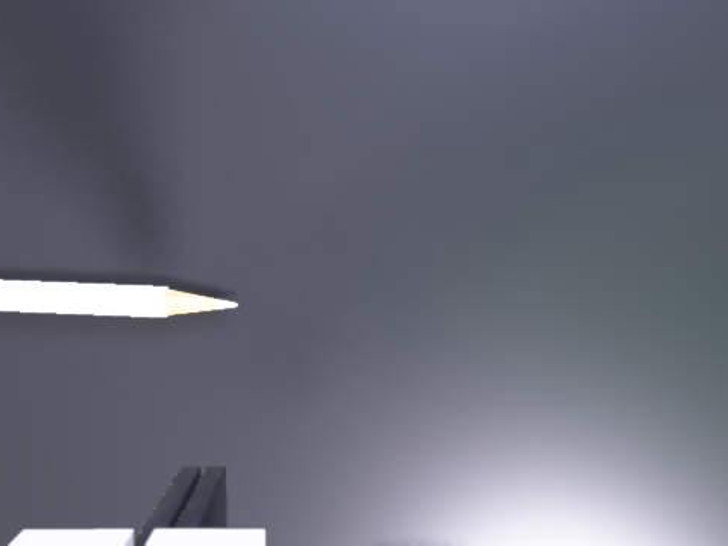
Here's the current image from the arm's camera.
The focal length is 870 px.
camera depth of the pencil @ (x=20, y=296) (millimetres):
234
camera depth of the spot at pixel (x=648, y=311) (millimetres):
245
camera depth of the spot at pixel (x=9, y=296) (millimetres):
234
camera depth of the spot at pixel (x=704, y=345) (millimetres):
246
